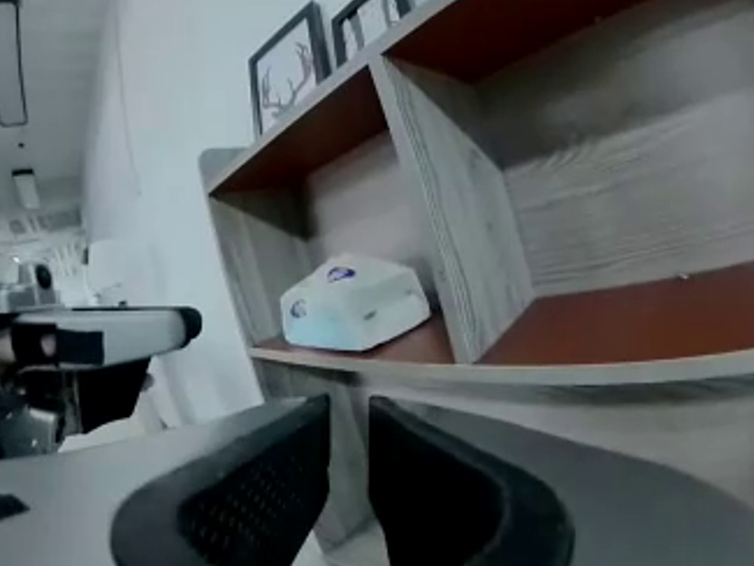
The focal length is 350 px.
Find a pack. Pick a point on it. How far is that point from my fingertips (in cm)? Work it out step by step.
Where the fingertips would meet: pixel (329, 397), depth ≈ 10.7 cm
Pack: pixel (358, 307), depth ≈ 29.2 cm
Forward = object depth - fingertip depth = 29.2 - 10.7 = 18.5 cm
Right of the fingertips ≈ 1.3 cm
Down from the fingertips ≈ 1.0 cm
Straight-line distance = √(forward² + right² + down²) = √(18.5² + 1.3² + 1.0²) = 18.6 cm
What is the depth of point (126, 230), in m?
1.569
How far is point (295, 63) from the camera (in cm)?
43.8
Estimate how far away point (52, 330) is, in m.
0.160
